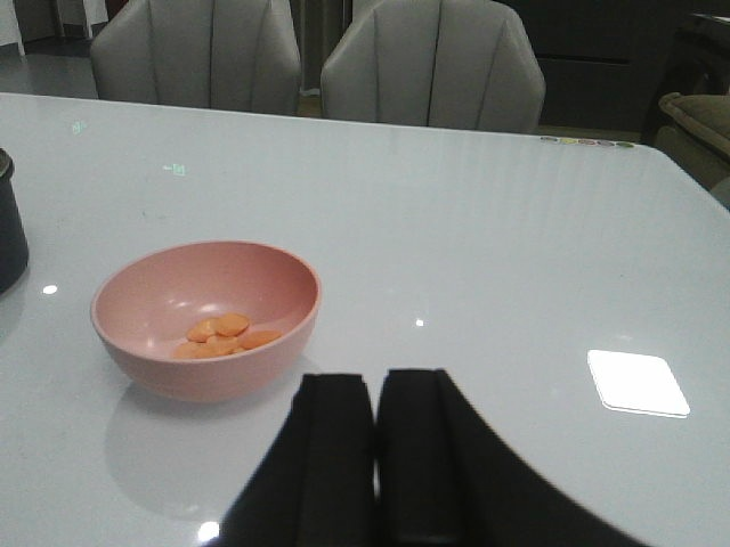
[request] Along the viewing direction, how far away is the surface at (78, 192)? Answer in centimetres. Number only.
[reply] 60.4
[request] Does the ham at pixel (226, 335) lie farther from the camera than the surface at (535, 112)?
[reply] no
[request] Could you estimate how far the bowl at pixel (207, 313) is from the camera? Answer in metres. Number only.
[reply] 0.394
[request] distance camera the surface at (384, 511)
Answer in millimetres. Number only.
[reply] 83
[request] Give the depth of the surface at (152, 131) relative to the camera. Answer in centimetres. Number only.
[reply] 79.7
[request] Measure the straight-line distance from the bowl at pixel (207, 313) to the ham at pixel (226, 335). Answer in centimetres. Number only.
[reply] 2.5
